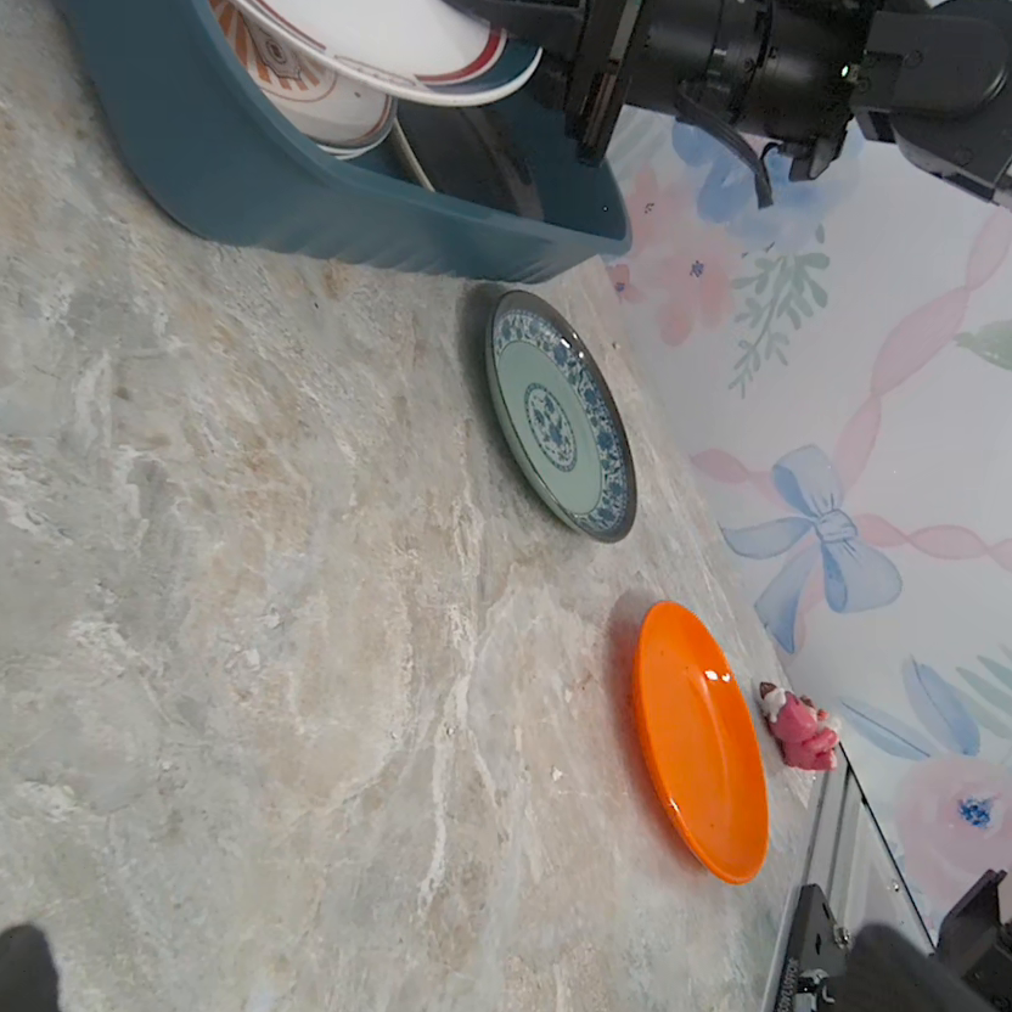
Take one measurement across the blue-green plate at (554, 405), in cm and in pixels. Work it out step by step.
Real size: about 15.0 cm
Edges: (500, 300), (620, 539)
Size in pixels = sqrt((620 - 500)^2 + (539 - 300)^2) = 267 px
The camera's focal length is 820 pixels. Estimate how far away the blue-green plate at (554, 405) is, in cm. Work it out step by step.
Depth = focal length * real size / size in pixels = 820 * 15.0 / 267 = 46.1 cm
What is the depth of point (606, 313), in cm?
64.3
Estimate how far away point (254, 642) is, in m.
0.264
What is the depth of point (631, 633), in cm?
48.7
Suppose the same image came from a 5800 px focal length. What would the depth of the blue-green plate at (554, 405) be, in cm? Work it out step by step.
Depth = focal length * real size / size in pixels = 5800 * 15.0 / 267 = 325.8 cm
